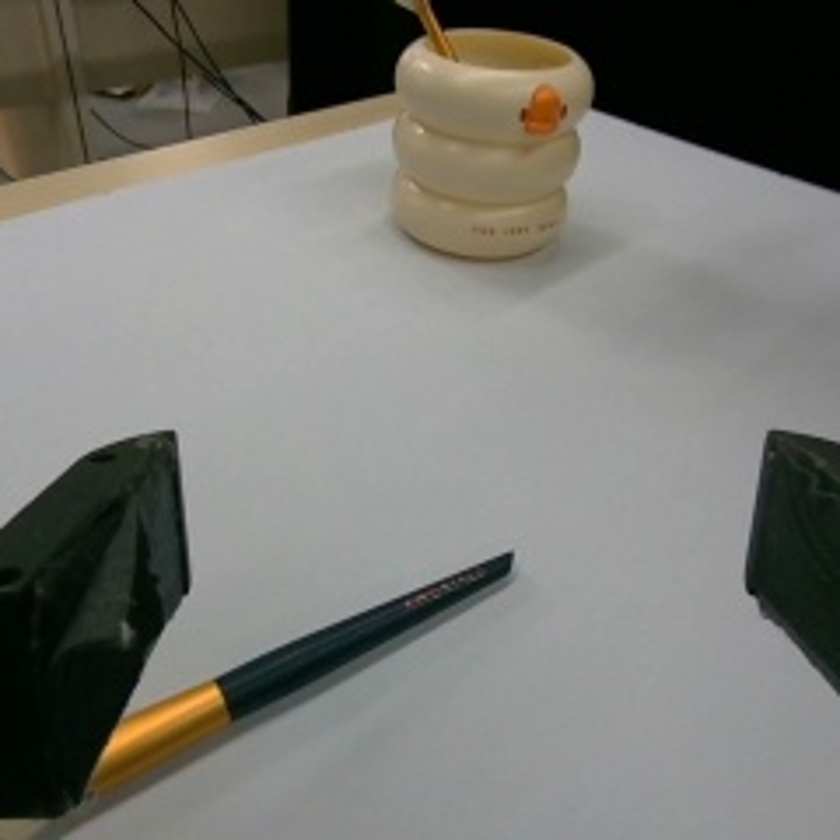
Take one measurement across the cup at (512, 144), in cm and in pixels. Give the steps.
Actual size ~ 9.7 cm
Edges: (393, 138), (578, 148)
Size in pixels = sqrt((578 - 393)**2 + (148 - 138)**2) = 185 px
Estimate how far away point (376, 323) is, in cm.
36.8
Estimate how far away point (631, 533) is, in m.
0.274
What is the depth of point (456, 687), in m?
0.221
